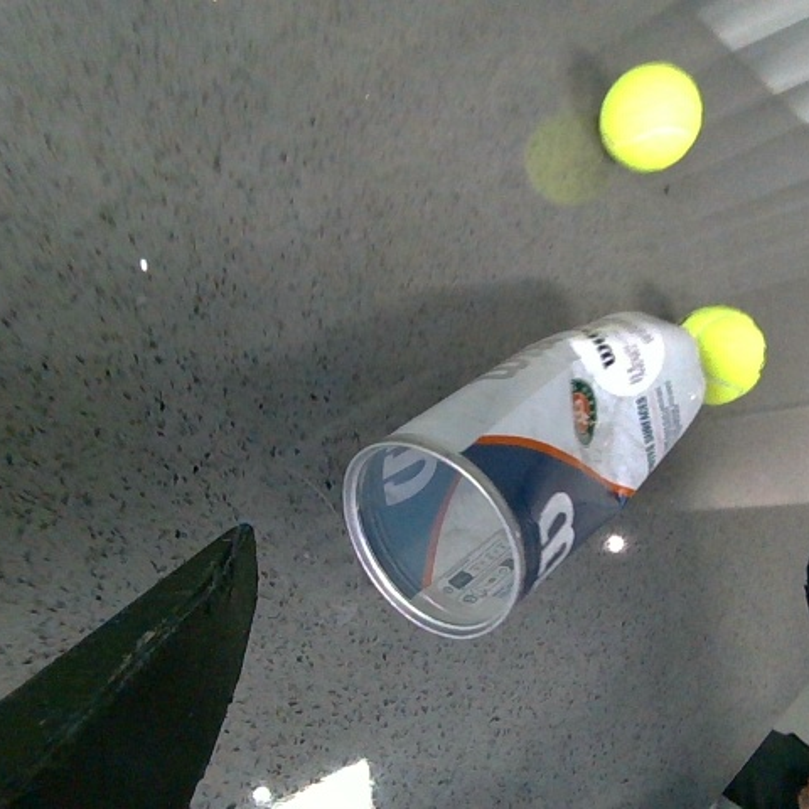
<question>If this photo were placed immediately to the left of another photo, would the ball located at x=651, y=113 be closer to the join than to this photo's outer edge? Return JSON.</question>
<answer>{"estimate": "yes"}</answer>
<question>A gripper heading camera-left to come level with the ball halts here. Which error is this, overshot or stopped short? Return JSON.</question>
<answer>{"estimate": "overshot"}</answer>
